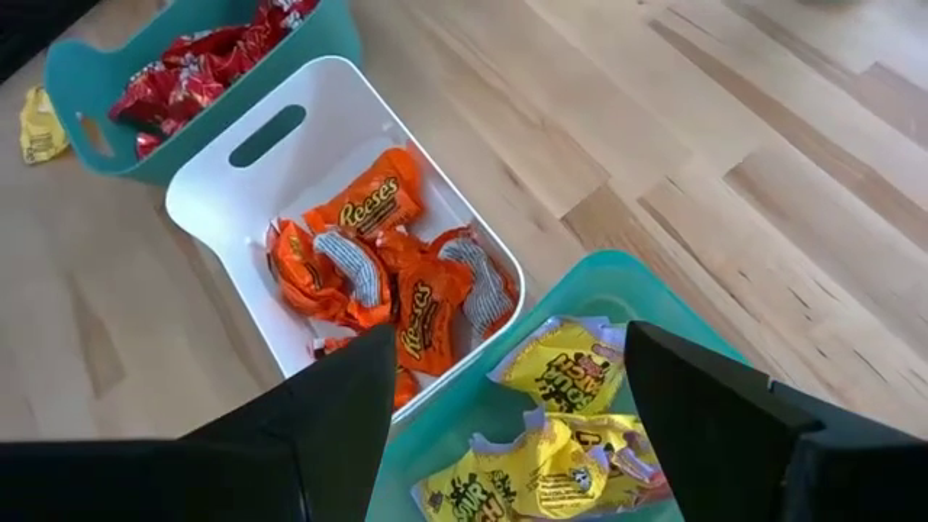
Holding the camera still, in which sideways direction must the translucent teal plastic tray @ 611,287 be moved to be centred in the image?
left
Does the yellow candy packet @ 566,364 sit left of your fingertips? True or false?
false
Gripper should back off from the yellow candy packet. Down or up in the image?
up
